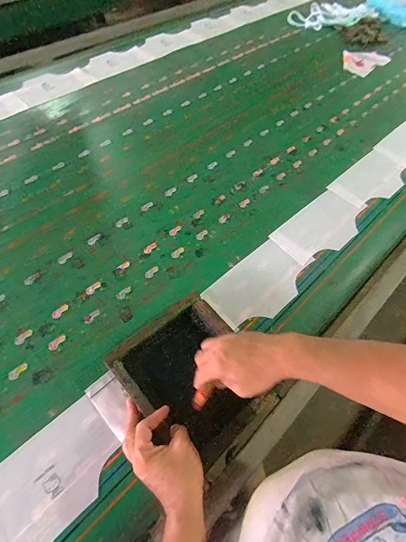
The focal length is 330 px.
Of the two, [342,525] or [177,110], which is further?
[177,110]

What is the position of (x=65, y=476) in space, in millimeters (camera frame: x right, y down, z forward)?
(-212, 316, 512)

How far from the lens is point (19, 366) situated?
1.944 ft

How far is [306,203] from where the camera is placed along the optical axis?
899mm

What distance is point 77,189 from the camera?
844 mm

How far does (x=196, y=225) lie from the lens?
79.1 cm

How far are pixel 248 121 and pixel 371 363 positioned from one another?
2.834 feet

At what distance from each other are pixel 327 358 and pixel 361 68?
133.4 cm

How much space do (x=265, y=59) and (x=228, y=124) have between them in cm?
41.8

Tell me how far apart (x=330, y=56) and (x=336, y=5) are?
531 millimetres

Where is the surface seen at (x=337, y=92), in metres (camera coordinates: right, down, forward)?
(0.474, -0.631, 1.177)

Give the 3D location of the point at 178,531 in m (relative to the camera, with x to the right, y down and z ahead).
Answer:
(-0.030, 0.313, 0.400)

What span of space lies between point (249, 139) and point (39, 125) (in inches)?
24.24

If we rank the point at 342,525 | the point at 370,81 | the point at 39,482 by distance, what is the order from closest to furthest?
the point at 342,525 → the point at 39,482 → the point at 370,81

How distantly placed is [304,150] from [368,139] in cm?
25.5

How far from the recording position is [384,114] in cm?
115.6

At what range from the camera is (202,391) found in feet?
1.63

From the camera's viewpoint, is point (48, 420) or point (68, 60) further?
point (68, 60)

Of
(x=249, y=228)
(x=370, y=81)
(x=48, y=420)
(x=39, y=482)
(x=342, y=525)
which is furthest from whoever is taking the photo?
(x=370, y=81)

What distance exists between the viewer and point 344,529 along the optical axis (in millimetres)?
317

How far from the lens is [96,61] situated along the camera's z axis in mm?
1150

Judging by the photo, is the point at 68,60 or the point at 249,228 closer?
the point at 249,228

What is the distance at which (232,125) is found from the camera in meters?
1.03
